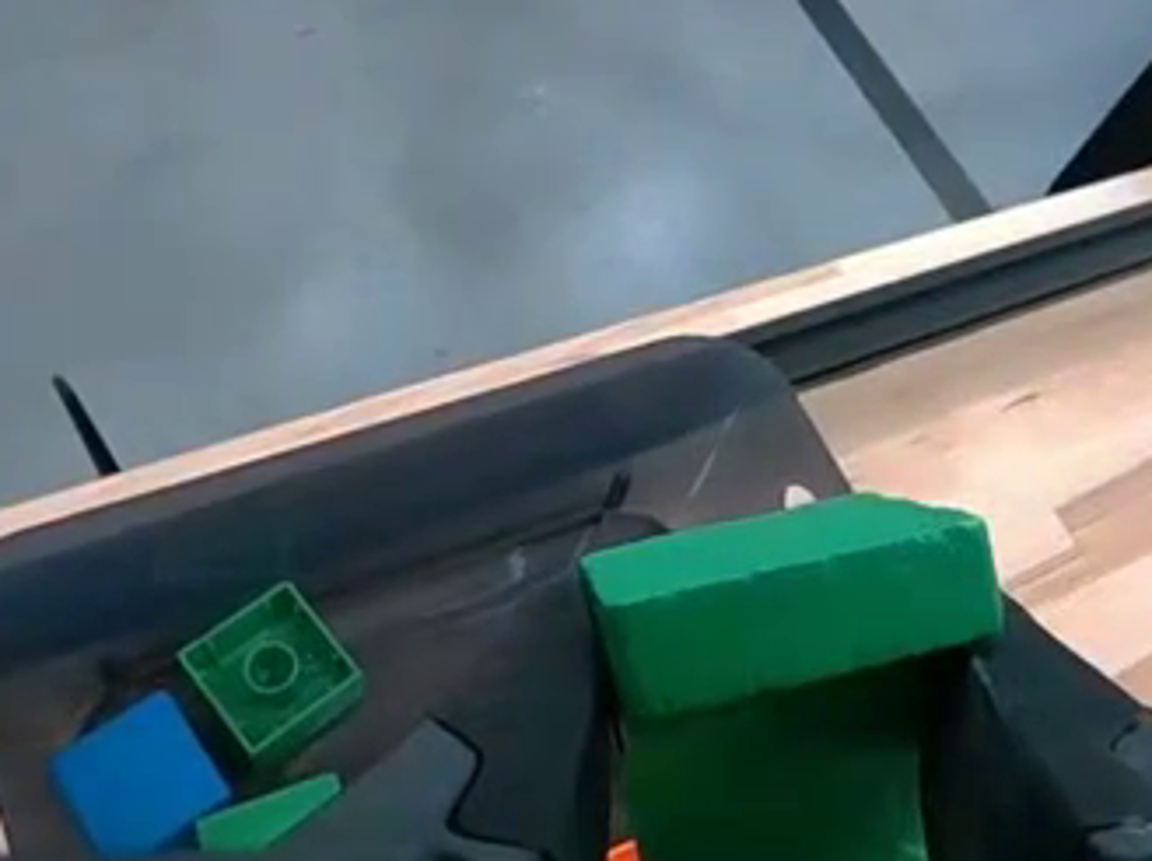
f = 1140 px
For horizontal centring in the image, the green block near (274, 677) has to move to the right.
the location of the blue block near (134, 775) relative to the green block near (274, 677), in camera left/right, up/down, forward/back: 2.1 cm left, 1.5 cm down and 2.9 cm back
